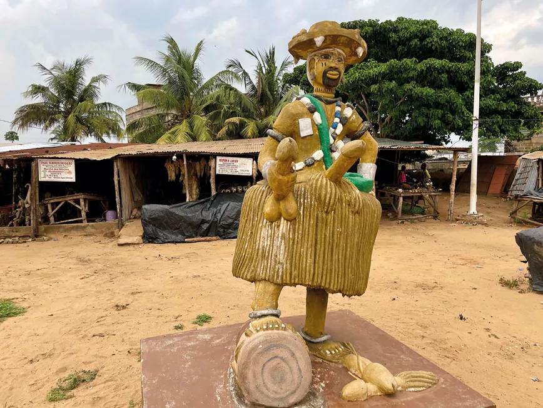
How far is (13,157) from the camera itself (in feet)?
29.5

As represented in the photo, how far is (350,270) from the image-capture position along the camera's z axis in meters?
1.90

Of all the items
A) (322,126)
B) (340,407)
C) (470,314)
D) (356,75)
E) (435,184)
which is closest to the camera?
(340,407)

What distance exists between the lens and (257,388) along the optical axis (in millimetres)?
1570

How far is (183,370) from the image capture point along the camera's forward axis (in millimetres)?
2115

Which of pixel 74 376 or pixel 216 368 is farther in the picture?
pixel 74 376

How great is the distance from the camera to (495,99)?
1116cm

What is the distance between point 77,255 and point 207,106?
9167 mm

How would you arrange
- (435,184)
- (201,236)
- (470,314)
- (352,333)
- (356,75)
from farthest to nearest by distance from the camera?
1. (435,184)
2. (356,75)
3. (201,236)
4. (470,314)
5. (352,333)

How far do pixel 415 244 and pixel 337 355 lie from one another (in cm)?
629

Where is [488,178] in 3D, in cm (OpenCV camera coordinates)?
(880, -101, 1484)

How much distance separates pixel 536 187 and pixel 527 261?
7.72 m

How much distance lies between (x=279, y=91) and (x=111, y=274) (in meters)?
11.3

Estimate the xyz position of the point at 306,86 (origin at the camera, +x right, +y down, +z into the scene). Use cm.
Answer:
(120, -405, 1261)

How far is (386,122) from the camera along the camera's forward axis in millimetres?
12867

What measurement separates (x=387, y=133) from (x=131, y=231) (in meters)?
9.20

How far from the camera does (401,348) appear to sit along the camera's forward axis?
241 centimetres

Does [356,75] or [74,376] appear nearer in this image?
[74,376]

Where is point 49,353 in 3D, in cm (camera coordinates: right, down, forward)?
(-201, 135, 333)

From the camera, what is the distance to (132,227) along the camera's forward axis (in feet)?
30.0

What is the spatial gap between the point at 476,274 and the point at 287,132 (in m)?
4.93

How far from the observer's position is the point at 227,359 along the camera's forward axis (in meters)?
2.24

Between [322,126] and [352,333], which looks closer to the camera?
[322,126]
